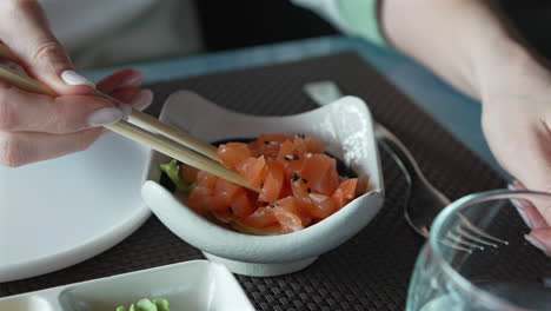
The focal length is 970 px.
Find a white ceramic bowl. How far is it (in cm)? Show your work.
Position in the image: (273, 249)
Endpoints: (144, 199), (379, 169)
Size in pixels = sqrt((379 - 144)**2 + (199 - 169)**2) = 237 px
Actual size ~ 13.0 cm
Depth = focal length * actual size / size in pixels = 970 * 13.0 / 237 = 53.2 cm
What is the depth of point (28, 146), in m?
0.52
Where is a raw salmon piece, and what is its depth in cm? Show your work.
Position in the image: (272, 183)
Endpoints: (267, 202), (277, 161)
Size in pixels = sqrt((277 - 267)**2 + (202 - 161)**2) = 42 px
Actual size ~ 2.2 cm
Depth = focal length * actual size / size in pixels = 970 * 2.2 / 42 = 50.8 cm
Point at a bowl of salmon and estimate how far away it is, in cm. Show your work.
Position in the image: (285, 178)
Endpoints: (141, 194), (379, 176)
Size in pixels = sqrt((379 - 141)**2 + (194 - 176)**2) = 239 px
Actual size ~ 13.1 cm
Depth = focal length * actual size / size in pixels = 970 * 13.1 / 239 = 53.2 cm
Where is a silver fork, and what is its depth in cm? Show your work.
Position in the image: (417, 185)
Endpoints: (316, 81), (476, 249)
Size in pixels = sqrt((476 - 316)**2 + (249 - 81)**2) = 232 px
Actual size ~ 14.2 cm
Depth = focal length * actual size / size in pixels = 970 * 14.2 / 232 = 59.4 cm
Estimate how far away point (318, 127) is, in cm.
60.8
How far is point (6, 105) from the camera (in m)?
0.49
